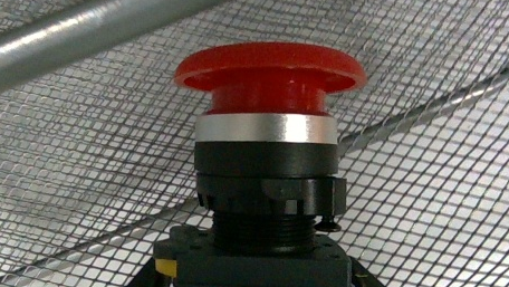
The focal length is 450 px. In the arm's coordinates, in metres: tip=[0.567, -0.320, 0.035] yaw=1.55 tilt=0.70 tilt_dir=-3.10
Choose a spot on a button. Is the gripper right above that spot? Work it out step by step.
Button: at (266, 164)
Spot straight below the gripper: (246, 253)
Error right in the image ≈ 0.003 m
Error up in the image ≈ 0.016 m
Image right, in the arm's axes = (cos(yaw), sin(yaw)) = (cos(1.55), sin(1.55)) = (0.021, 1.000)
Image up, in the arm's axes = (-sin(yaw), cos(yaw)) = (-1.000, 0.021)
Move = error right × image right + error up × image up = 0.003 × (0.021, 1.000) + 0.016 × (-1.000, 0.021) = (-0.016, 0.003) m
New position = tip + move = (0.567, -0.320) + (-0.016, 0.003) = (0.551, -0.317) m
Length of the move = √((-0.016)² + 0.003²) = 0.016 m
Lined up (within 0.02 m)? 0.016 < 0.02, so yes
